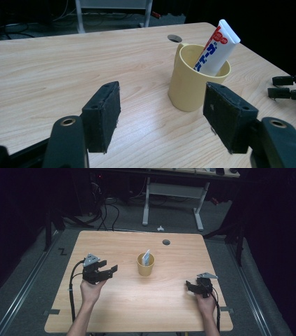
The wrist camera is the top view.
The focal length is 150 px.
So how long's the toothpaste tube at x=217, y=48 (cm)? Number only. Answer: 6.7
I'd like the distance from the camera to the toothpaste tube at x=217, y=48. In cm, please. Number only. Answer: 20.6
